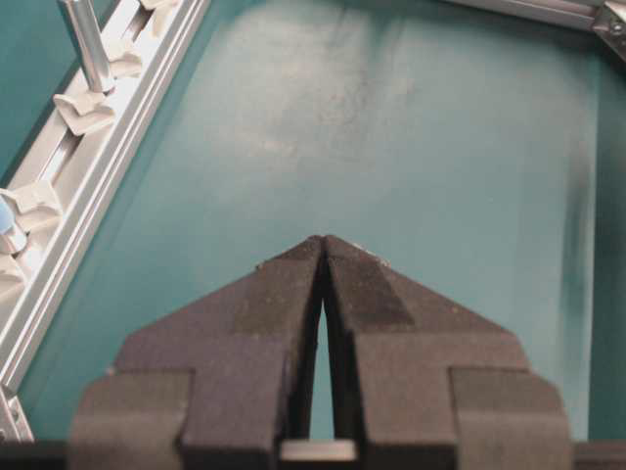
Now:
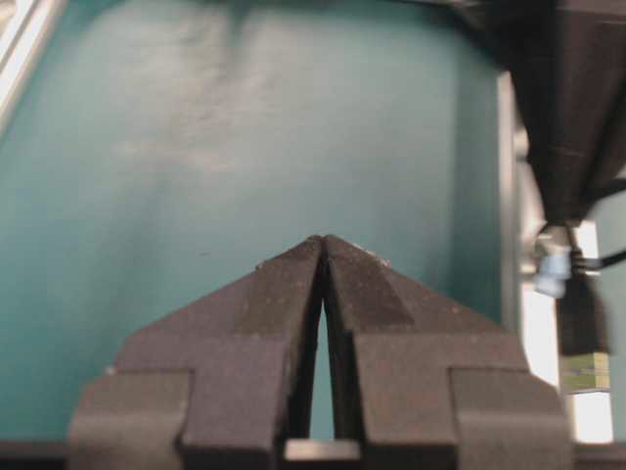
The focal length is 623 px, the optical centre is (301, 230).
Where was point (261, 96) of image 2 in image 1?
[401, 106]
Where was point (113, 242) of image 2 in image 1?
[254, 237]
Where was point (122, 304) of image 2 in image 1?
hidden
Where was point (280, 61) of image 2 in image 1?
[420, 72]
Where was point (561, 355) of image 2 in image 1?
out of view
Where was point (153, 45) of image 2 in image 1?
[295, 46]
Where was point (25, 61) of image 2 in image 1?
[175, 51]
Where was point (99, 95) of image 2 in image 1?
[242, 91]
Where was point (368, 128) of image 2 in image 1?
[508, 148]
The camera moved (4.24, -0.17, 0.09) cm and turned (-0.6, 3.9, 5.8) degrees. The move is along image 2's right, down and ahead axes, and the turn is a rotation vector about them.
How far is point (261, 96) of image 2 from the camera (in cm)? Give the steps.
Match in image 1: (401, 106)
Lens distortion: small
With the camera's turn undone = (401, 106) rotated by (0.6, -3.9, -5.8) degrees = (345, 93)
Shift in x = 345 - 261 = 84 px
Pixels from centre = 345 - 301 = 44 px
Depth = (focal length * move right - pixels from centre * move ahead) / shift = (623 * 4.24 - 44 * 0.09) / 84 = (2641.52 - 3.96) / 84 = 2637.56 / 84 = 31.4 cm
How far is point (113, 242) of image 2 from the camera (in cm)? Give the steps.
Match in image 1: (254, 237)
Lens distortion: small
With the camera's turn undone = (254, 237) rotated by (0.6, -3.9, -5.8) degrees = (212, 237)
Shift in x = 212 - 113 = 99 px
Pixels from centre = 212 - 301 = -89 px
Depth = (focal length * move right - pixels from centre * move ahead) / shift = (623 * 4.24 - (-89) * 0.09) / 99 = (2641.52 - (-8.01)) / 99 = 2649.53 / 99 = 26.8 cm
